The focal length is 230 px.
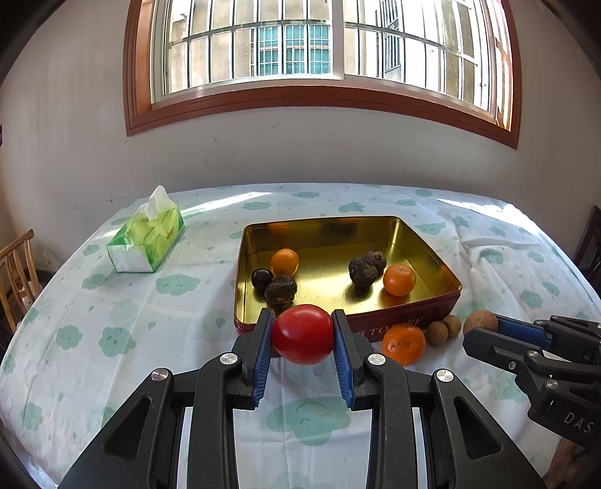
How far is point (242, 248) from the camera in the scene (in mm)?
274

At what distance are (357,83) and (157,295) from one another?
802 mm

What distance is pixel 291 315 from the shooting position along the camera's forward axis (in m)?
0.10

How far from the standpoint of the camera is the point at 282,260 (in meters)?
0.28

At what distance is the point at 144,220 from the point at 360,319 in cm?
34.6

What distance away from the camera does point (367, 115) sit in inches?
23.21

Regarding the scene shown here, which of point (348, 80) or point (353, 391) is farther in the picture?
point (348, 80)

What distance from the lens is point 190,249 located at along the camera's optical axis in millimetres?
352

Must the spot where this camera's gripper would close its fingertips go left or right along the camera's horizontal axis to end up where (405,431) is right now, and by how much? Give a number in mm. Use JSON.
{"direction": "right", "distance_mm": 28}

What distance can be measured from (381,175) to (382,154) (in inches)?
2.81

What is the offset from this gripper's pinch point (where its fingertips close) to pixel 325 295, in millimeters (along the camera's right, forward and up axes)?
(29, 141, -14)

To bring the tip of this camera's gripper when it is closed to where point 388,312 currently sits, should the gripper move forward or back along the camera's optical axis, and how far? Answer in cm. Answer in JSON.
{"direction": "forward", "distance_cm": 5.9}

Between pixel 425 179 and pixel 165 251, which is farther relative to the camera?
pixel 425 179

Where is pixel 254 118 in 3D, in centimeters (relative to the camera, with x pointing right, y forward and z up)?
(-14.4, 60.2, 41.1)

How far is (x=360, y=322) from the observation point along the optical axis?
190 millimetres

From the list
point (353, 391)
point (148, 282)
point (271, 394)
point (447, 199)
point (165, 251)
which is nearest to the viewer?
point (353, 391)

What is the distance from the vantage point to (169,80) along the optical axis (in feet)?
2.04

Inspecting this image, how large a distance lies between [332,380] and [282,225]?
8.40 inches

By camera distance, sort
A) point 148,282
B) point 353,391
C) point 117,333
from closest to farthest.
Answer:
point 353,391 → point 117,333 → point 148,282

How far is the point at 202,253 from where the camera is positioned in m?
0.34

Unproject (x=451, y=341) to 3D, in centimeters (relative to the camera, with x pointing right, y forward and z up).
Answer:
(16.4, 20.2, -9.5)

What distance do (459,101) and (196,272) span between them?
103.3 centimetres

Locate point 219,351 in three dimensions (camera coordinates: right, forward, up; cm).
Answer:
(-8.1, 20.3, -9.5)

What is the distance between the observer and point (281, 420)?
0.494 ft

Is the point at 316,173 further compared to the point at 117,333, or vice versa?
the point at 316,173

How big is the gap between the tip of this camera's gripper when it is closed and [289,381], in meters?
0.09

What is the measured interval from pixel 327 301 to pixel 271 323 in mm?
162
